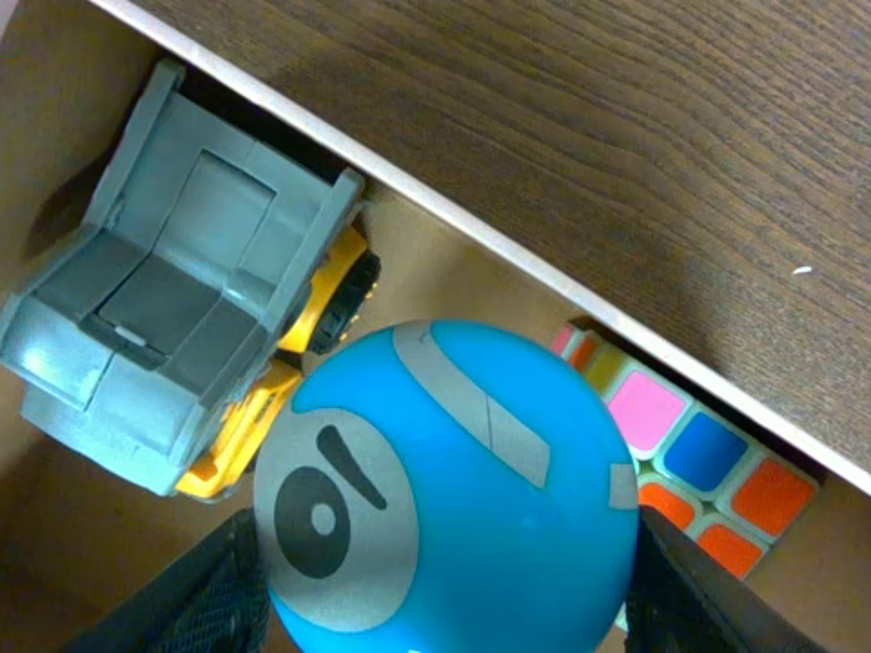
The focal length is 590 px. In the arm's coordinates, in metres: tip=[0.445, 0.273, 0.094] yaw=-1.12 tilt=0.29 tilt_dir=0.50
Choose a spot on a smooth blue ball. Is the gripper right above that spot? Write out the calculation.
Smooth blue ball: at (452, 452)
Where the gripper would land: (427, 540)
Gap right in the picture ≈ 0.003 m
Gap up in the picture ≈ 0.022 m
Picture right, in the arm's axes = (cos(yaw), sin(yaw)) = (cos(-1.12), sin(-1.12)) = (0.436, -0.900)
Picture up, in the arm's axes = (-sin(yaw), cos(yaw)) = (0.900, 0.436)
Move = gap right * picture right + gap up * picture up = 0.003 * (0.436, -0.900) + 0.022 * (0.900, 0.436) = (0.021, 0.007) m
Goal = tip + move = (0.445, 0.273) + (0.021, 0.007) = (0.466, 0.280) m
Distance to move = sqrt(0.021^2 + 0.007^2) = 0.022 m
Lined up (within 0.02 m)? 0.022 >= 0.02, so no
